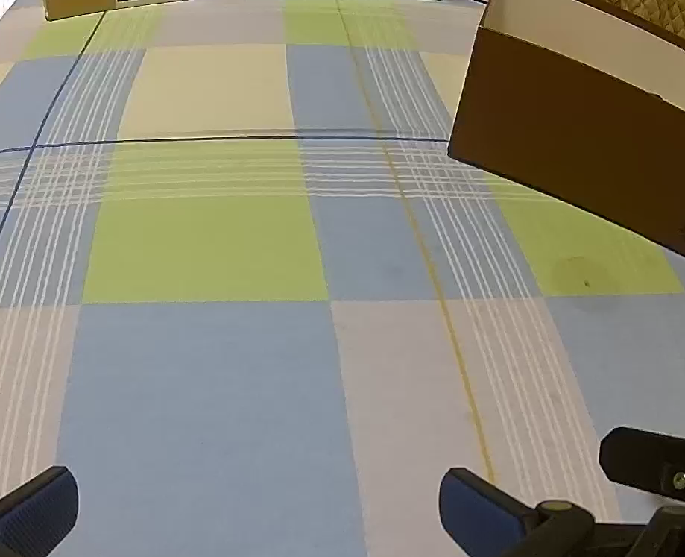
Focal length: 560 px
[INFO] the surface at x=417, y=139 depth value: 45.9 centimetres
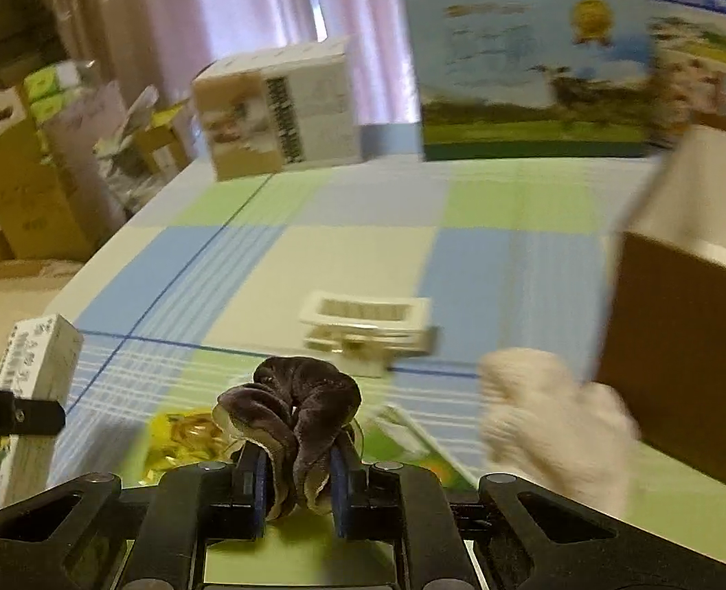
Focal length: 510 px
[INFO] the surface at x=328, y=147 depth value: 57.4 centimetres
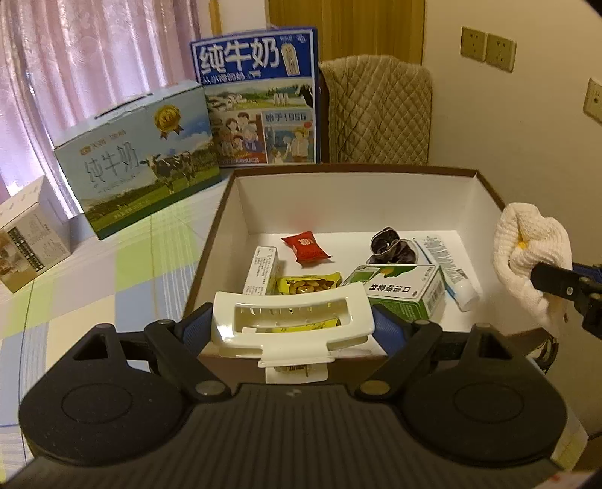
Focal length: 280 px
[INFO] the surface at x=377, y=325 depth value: 12.8 centimetres
